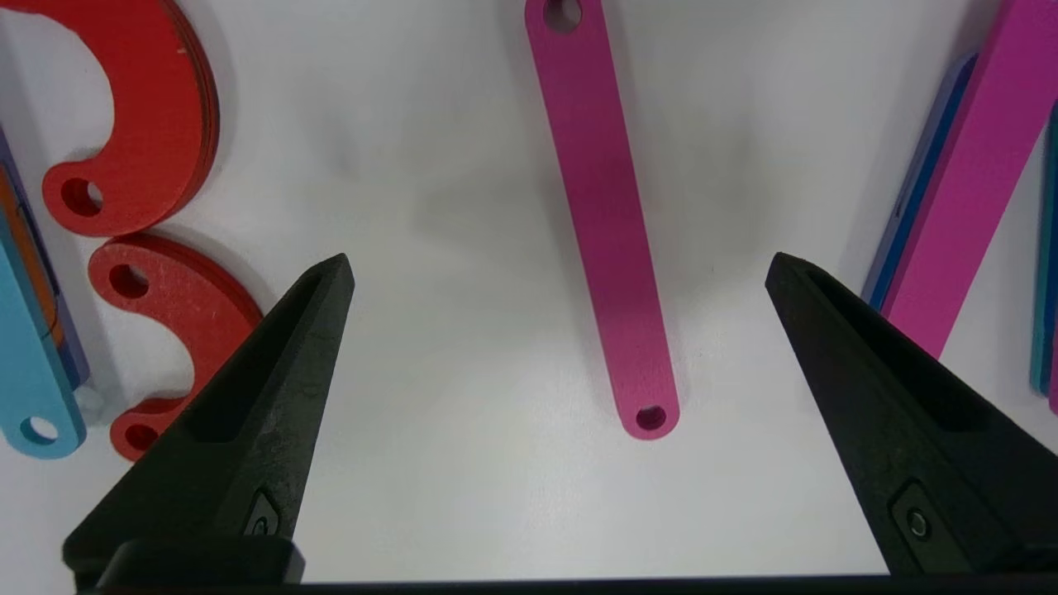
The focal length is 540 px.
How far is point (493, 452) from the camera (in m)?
0.169
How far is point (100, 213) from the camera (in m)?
0.131
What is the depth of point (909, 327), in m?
0.146
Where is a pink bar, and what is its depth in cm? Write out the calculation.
Location: (607, 223)
Endpoints: (573, 223), (641, 210)
Apparent size = sqrt((641 - 573)^2 + (223 - 210)^2) = 69 px
True size: about 1.8 cm
Depth = focal length * true size / apparent size = 540 * 1.8 / 69 = 14.1 cm
